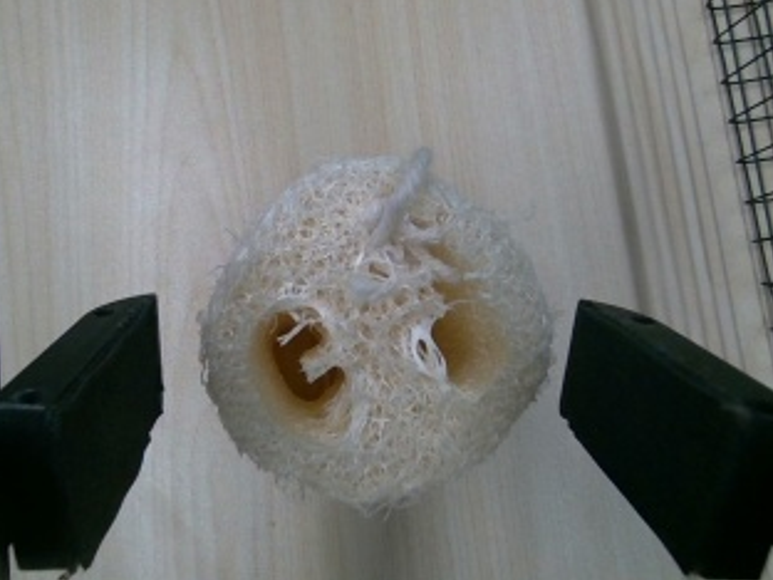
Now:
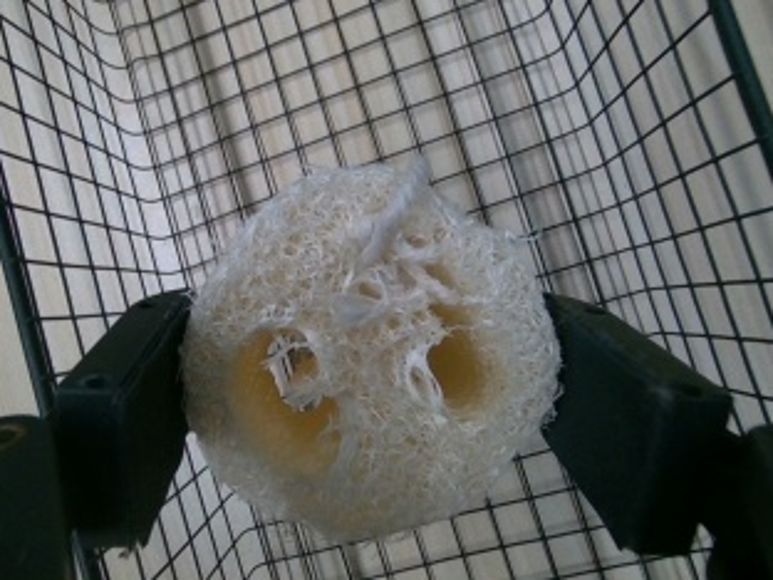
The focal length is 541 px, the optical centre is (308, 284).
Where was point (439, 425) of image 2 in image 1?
moved
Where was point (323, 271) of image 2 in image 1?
moved
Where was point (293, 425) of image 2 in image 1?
moved
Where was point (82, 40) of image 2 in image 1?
out of view
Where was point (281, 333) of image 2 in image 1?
moved
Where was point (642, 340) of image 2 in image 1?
on the gripper
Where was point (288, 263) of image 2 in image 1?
moved
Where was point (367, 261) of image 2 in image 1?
moved
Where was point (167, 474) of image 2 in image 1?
on the gripper
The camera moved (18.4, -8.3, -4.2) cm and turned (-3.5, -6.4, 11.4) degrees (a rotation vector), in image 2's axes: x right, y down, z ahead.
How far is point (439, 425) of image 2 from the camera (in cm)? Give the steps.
Match in image 1: it moved, so can't triangulate
Depth ~ 7.3 cm
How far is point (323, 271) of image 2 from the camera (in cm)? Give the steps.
Match in image 1: it moved, so can't triangulate
Depth ~ 7.0 cm
